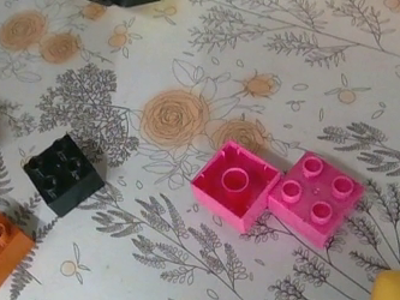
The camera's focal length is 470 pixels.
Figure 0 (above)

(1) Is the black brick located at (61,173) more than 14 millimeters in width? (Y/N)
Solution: Y
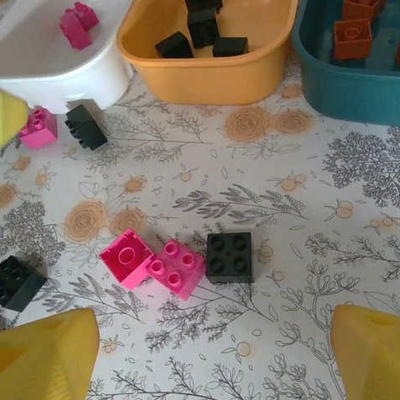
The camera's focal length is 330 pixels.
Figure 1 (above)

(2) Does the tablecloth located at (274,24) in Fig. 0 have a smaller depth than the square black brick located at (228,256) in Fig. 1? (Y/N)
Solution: N
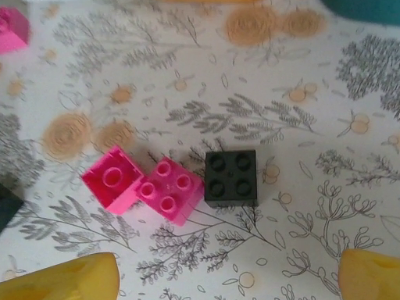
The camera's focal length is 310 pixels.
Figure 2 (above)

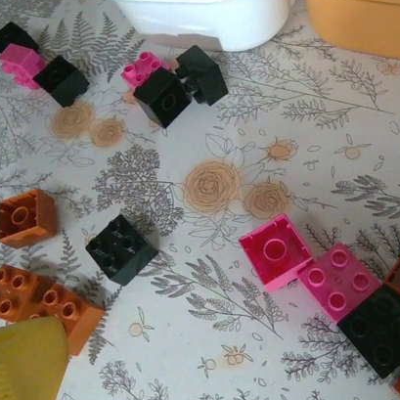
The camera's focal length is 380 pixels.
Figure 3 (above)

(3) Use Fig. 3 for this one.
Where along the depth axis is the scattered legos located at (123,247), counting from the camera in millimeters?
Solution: 235 millimeters
